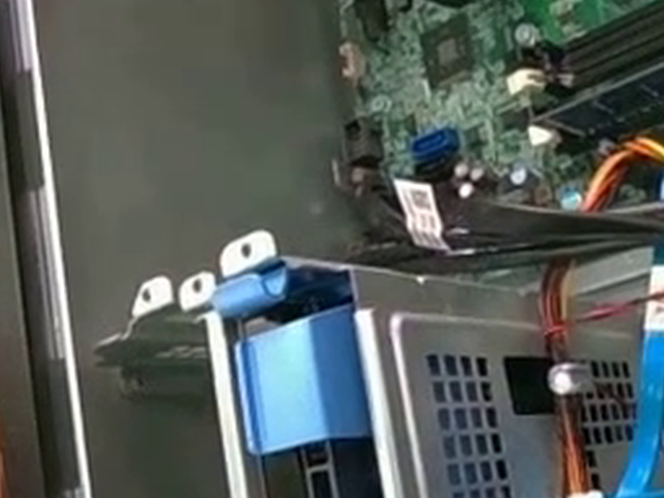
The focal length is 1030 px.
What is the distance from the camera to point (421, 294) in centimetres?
24.5

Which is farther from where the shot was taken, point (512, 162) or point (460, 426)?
point (512, 162)

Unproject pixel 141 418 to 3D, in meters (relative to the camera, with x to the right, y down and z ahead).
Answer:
(-0.053, 0.048, 0.296)

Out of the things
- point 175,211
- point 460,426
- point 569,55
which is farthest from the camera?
point 569,55

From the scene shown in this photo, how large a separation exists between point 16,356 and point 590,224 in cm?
14.8

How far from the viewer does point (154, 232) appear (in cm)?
30.3

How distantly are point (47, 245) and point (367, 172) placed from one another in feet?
0.497

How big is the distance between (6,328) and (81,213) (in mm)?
35

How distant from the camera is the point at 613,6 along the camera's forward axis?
338 mm

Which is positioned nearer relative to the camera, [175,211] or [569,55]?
[175,211]

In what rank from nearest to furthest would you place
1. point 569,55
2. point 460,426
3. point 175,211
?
point 460,426 < point 175,211 < point 569,55

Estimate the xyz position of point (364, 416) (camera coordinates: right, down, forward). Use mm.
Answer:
(7, 36, 222)

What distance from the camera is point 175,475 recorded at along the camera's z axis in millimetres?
297

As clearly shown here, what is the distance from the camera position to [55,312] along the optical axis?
26.7 centimetres

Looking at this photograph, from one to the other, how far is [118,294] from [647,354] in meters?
0.140

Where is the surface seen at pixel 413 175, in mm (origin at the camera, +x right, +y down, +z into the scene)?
(31, -27, 387)

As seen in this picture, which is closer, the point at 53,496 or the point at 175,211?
the point at 53,496

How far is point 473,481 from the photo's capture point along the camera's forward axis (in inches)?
9.29

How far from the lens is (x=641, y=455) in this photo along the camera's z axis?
0.856 feet

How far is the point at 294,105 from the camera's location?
1.264 ft

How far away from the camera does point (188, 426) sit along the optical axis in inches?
12.11

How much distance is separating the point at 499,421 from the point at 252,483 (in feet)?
0.206
